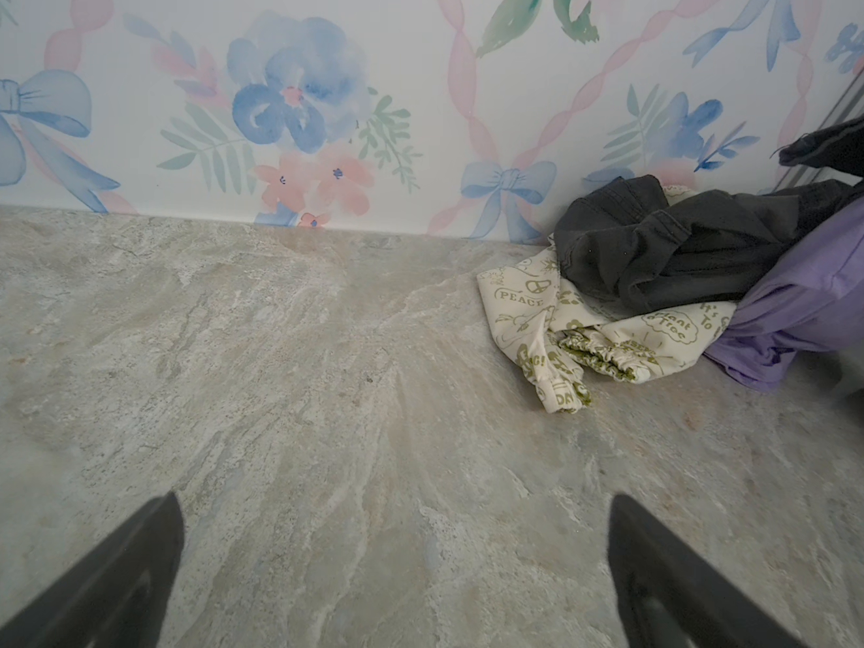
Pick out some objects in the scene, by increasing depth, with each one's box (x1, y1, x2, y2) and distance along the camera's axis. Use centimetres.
cream printed cloth: [477, 246, 735, 413]; 45.2 cm
dark gray cloth: [554, 176, 850, 314]; 49.2 cm

